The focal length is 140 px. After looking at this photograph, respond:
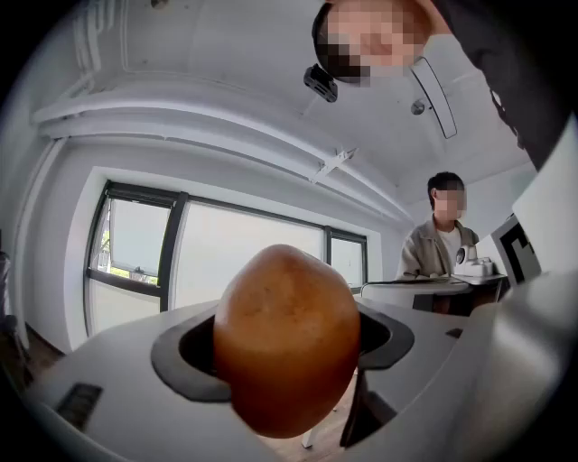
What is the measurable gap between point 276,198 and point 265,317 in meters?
1.15

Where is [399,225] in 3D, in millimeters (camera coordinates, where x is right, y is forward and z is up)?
(2050, 2162, 140)

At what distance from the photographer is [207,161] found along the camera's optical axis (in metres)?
0.92

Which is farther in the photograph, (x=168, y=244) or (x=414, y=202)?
(x=414, y=202)

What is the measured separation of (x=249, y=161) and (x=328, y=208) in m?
0.91

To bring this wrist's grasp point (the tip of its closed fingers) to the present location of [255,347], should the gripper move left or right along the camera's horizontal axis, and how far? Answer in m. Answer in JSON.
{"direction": "left", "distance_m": 0.026}

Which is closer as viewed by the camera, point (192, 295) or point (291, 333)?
point (291, 333)

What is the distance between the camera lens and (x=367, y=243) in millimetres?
2100

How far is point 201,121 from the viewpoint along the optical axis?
2.040 feet

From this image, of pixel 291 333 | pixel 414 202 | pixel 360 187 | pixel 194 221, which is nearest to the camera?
pixel 291 333

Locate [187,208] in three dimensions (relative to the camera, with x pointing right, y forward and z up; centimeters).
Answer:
(-93.2, 106.0, 21.6)

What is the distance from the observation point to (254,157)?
38.31 inches

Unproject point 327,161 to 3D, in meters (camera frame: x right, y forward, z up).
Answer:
(0.273, 0.921, 0.521)

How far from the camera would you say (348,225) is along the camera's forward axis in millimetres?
1629

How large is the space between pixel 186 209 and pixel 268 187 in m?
0.78

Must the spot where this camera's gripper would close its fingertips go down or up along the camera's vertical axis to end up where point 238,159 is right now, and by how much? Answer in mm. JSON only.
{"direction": "up", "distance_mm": 640}

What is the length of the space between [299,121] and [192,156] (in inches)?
50.11

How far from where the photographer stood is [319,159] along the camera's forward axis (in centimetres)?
100.7

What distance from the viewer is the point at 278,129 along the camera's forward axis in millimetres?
691

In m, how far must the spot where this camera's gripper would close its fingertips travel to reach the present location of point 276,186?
1.17

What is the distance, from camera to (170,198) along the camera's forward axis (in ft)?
3.13

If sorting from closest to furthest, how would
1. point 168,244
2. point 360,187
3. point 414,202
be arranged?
1. point 168,244
2. point 360,187
3. point 414,202

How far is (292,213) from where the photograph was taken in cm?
138.9

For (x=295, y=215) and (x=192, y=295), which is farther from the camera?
(x=295, y=215)

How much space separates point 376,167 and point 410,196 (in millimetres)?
945

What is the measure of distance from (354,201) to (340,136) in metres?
1.05

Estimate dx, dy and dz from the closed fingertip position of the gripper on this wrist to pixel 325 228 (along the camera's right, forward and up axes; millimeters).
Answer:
(450, 1627, 103)
